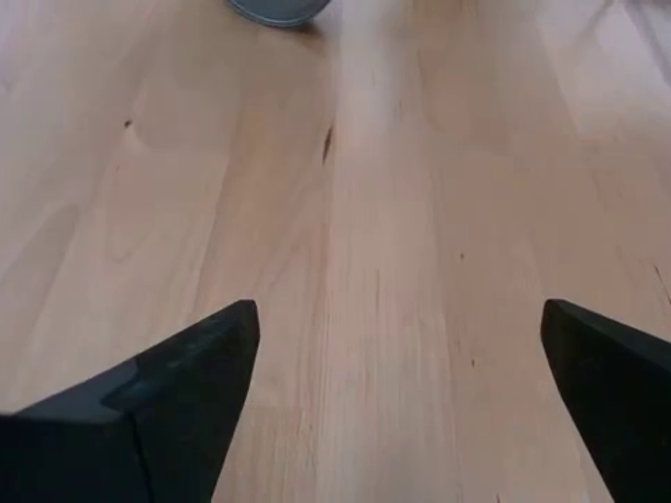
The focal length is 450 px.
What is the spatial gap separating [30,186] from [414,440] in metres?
0.169

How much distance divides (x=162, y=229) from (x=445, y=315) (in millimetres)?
114

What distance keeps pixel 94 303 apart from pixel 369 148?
13.5 cm

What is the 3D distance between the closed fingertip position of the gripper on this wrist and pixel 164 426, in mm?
58

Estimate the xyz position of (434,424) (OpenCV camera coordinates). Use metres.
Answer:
(0.034, 0.059, 0.155)

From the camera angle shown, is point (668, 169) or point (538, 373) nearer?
point (538, 373)

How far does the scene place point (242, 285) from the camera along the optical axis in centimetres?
17.0

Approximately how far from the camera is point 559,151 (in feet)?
0.811

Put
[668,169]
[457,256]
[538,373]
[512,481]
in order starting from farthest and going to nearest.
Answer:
[668,169] → [457,256] → [538,373] → [512,481]

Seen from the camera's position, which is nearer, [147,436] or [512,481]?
[147,436]

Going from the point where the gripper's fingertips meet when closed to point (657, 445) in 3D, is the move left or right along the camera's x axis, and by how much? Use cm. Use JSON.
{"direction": "right", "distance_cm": 3.5}

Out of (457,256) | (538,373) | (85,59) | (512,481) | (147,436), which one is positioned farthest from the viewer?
(85,59)

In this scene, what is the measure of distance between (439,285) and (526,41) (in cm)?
22.0

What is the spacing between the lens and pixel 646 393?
0.233ft

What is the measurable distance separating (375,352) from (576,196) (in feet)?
0.472

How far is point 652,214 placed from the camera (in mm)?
233

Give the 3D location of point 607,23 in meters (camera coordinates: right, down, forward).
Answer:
(0.215, -0.181, 0.347)

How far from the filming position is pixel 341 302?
0.570 ft

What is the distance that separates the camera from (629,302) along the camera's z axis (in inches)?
7.81

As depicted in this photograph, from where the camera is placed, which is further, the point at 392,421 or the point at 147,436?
the point at 392,421

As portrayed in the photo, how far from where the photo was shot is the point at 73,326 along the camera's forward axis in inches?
5.98

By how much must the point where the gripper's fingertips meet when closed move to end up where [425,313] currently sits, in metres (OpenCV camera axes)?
(0.020, 0.006, 0.069)

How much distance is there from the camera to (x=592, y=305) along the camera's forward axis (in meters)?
0.194

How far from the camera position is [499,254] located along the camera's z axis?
200mm

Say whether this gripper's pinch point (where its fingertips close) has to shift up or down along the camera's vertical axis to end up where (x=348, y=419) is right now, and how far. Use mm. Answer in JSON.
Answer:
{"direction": "down", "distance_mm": 37}

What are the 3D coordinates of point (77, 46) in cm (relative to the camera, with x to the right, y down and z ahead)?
(-12.4, -9.9, 22.4)
